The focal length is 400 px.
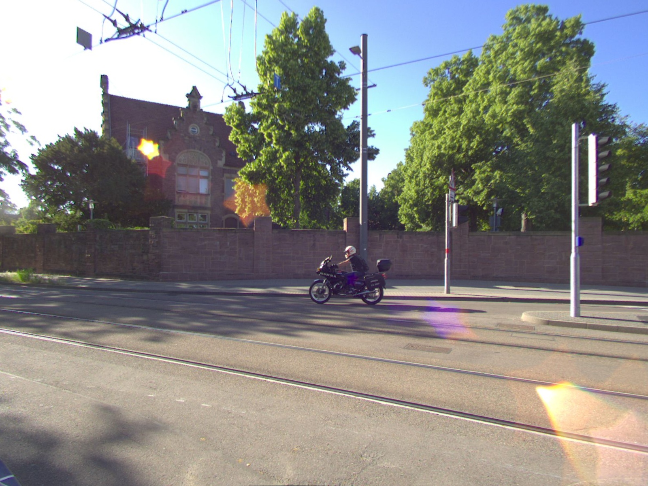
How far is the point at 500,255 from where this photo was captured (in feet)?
59.5

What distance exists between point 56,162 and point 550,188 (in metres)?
30.1

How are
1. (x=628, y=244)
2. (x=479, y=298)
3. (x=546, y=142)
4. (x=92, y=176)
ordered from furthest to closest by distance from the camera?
1. (x=92, y=176)
2. (x=546, y=142)
3. (x=628, y=244)
4. (x=479, y=298)

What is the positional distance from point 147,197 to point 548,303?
2539 cm

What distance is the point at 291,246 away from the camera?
17.7m

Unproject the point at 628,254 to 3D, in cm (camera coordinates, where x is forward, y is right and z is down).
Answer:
(1657, 1171, 45)

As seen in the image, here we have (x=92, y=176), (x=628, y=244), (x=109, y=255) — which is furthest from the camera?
(x=92, y=176)

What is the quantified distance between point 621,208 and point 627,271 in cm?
452

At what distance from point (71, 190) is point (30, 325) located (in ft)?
67.6

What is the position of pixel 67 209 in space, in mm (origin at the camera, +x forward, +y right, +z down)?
(28335, -18864, -2422)

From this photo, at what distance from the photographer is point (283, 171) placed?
26.1 meters

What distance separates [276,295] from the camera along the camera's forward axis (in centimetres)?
1338

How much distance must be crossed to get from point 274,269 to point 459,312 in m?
9.19

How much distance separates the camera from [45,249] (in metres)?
21.5

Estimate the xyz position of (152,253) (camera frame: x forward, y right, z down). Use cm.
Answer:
(1715, -747, 44)

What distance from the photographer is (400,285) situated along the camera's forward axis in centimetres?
1099

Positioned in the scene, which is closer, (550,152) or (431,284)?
(431,284)

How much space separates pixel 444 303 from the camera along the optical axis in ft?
40.2

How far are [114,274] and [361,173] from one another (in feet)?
40.7

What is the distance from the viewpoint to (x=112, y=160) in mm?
26744

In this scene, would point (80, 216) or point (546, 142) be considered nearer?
point (546, 142)

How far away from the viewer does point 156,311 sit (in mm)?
10136
